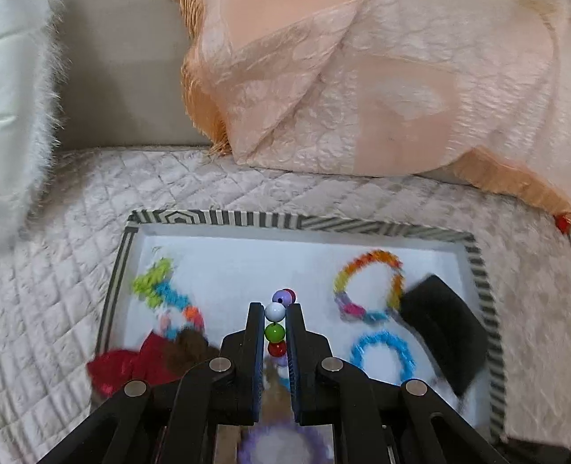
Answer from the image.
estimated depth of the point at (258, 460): 14.8 cm
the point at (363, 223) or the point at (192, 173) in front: the point at (363, 223)
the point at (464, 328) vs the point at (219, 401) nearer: the point at (219, 401)
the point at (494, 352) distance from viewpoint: 17.7 cm
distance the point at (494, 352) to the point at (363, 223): 17.5 cm
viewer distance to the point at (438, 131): 23.8 cm
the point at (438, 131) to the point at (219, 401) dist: 29.0 cm
